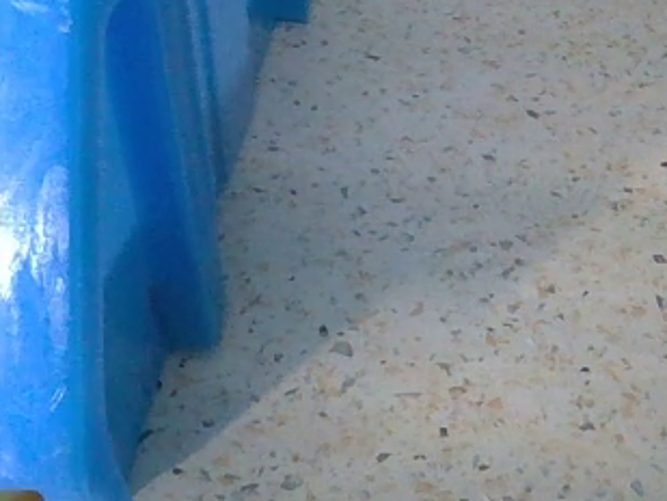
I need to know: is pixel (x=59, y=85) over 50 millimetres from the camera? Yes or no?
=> yes
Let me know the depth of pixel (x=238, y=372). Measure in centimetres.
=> Pixel (x=238, y=372) sits about 20.2 centimetres away.
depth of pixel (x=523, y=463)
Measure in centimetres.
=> Approximately 18.4 centimetres.
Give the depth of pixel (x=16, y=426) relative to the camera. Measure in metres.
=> 0.123 metres, roughly.
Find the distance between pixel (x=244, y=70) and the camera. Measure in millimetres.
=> Approximately 244 millimetres.
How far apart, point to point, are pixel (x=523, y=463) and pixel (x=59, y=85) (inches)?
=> 5.0 inches
